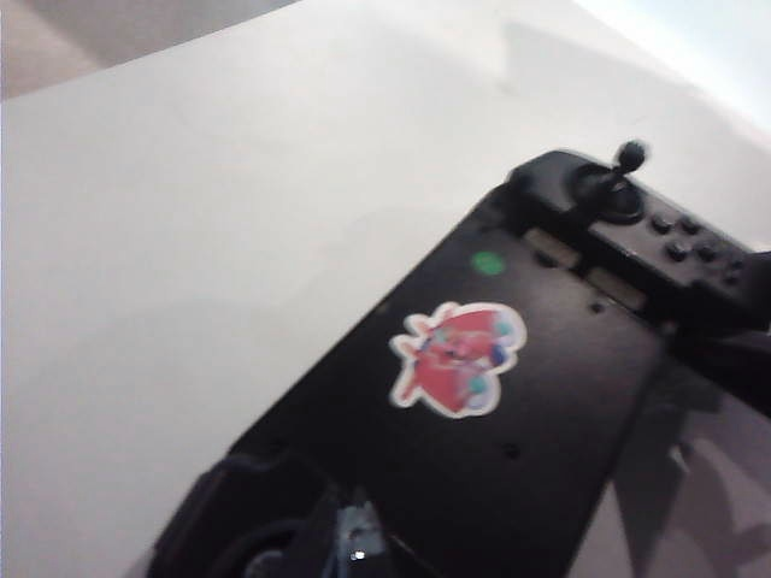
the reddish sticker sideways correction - Right: 1.1 in
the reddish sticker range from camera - 6.3 in
